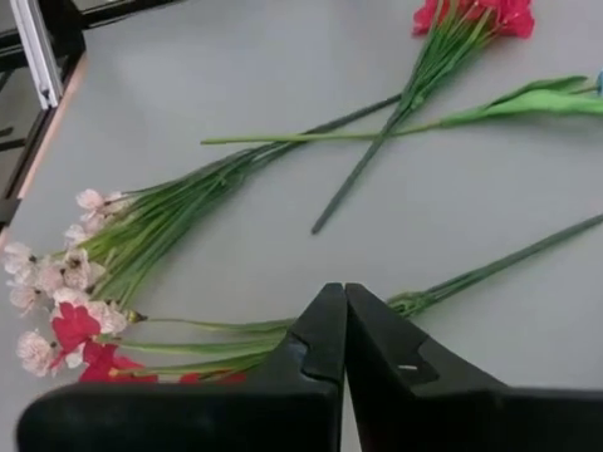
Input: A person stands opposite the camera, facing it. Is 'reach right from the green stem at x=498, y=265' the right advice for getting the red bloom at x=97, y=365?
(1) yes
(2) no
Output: 1
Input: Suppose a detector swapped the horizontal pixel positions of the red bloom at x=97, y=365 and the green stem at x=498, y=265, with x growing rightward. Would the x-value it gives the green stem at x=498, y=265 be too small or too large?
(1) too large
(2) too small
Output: 2
